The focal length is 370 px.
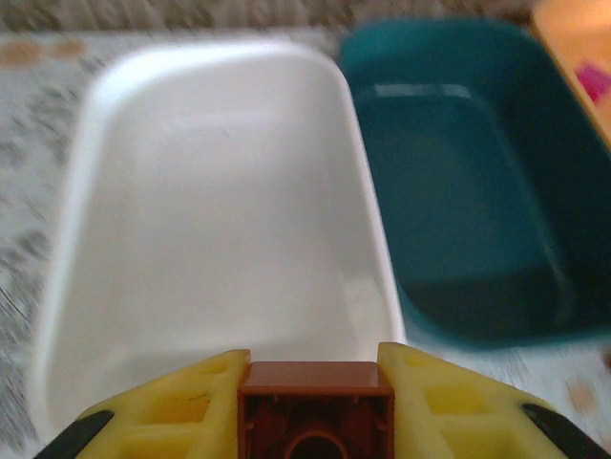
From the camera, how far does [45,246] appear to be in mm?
246

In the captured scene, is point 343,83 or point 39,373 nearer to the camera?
point 39,373

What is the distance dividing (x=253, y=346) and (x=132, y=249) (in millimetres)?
103

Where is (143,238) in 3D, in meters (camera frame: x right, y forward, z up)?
(-0.111, 0.250, -0.006)

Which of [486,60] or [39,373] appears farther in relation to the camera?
[486,60]

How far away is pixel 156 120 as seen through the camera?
27.7cm

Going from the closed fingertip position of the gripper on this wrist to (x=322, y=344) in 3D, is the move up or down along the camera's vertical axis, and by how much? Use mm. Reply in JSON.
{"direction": "down", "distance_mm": 35}

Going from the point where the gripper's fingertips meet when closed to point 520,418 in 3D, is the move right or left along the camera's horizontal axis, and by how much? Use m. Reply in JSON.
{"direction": "right", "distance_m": 0.032}

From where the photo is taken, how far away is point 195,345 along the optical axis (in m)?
0.22

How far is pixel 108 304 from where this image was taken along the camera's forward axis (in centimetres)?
21.5

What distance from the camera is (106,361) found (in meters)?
0.20

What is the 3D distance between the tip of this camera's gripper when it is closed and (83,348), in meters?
0.15

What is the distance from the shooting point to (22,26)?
343 millimetres

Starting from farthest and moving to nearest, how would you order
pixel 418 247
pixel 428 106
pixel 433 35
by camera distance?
pixel 428 106, pixel 433 35, pixel 418 247

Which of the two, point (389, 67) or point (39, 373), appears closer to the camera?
point (39, 373)

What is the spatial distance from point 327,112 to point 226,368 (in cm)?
21.3

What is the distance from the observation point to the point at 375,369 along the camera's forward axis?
88 mm

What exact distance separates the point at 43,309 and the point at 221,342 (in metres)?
0.09

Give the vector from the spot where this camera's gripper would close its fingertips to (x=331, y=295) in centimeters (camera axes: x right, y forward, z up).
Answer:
(1.3, 14.5, -0.8)

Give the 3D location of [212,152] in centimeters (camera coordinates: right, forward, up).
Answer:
(-7.4, 28.4, 5.9)

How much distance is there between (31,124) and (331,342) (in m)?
0.28

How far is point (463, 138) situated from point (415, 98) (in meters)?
0.05

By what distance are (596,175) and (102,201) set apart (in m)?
0.31

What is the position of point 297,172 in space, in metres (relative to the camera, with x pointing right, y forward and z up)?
(-0.009, 0.278, 0.043)

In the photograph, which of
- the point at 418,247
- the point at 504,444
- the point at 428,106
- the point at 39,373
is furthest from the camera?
the point at 428,106

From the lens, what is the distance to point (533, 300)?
0.25m

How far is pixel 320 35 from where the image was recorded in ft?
1.19
